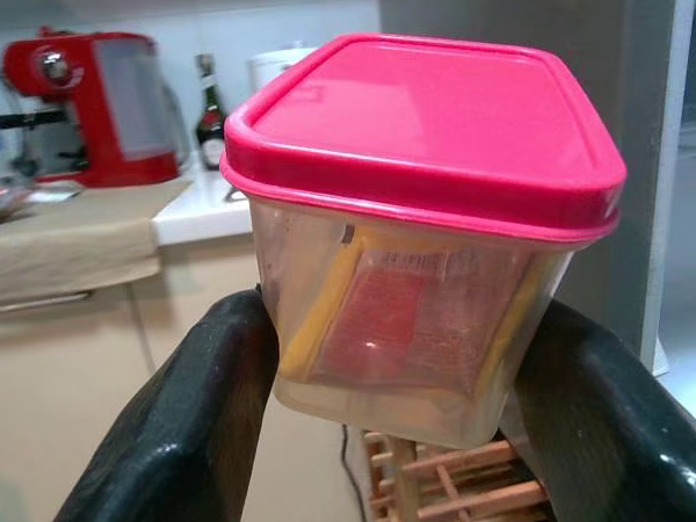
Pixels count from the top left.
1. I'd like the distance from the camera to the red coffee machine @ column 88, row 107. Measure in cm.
About 86.1 centimeters.
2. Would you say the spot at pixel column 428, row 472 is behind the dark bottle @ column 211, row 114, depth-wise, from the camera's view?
No.
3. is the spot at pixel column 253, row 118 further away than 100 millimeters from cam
No.
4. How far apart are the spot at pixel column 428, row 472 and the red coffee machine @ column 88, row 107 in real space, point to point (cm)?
About 85.2 centimeters.
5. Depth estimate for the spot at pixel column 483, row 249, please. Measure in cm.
About 6.9 centimeters.
